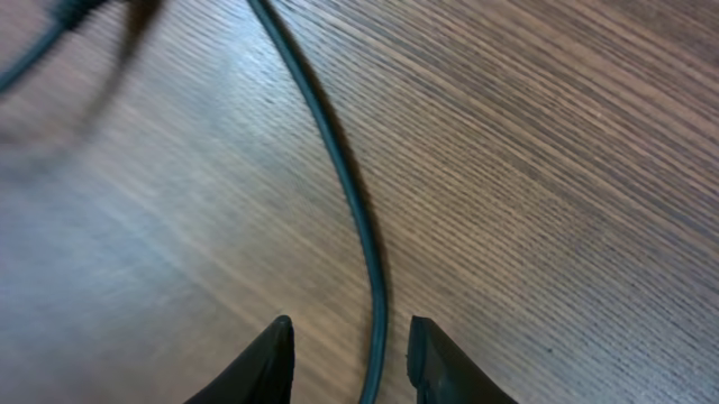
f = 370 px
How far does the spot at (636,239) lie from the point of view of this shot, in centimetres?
It's 11.2 cm away.
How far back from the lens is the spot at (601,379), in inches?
About 4.6 in.
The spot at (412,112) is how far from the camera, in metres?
It's 0.120 m away.
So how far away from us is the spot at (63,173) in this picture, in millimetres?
146 mm or so.
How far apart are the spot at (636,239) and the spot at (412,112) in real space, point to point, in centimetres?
Estimated: 8.0 cm.
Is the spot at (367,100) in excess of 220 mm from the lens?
No
